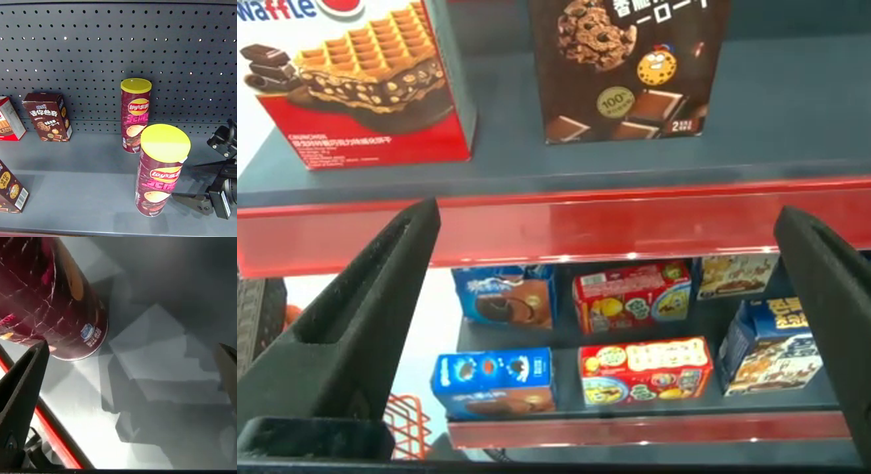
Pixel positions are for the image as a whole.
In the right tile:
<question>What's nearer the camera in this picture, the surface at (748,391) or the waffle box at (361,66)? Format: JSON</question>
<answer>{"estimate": "waffle box at (361,66)"}</answer>
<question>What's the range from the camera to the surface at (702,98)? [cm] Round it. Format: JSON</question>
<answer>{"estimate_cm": 22}</answer>
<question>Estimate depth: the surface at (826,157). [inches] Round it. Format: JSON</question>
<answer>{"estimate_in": 9}</answer>
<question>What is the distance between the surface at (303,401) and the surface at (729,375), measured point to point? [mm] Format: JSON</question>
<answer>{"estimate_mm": 531}</answer>
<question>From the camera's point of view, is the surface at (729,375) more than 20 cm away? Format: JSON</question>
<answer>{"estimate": true}</answer>
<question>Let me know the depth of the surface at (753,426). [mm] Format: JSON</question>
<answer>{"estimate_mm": 529}</answer>
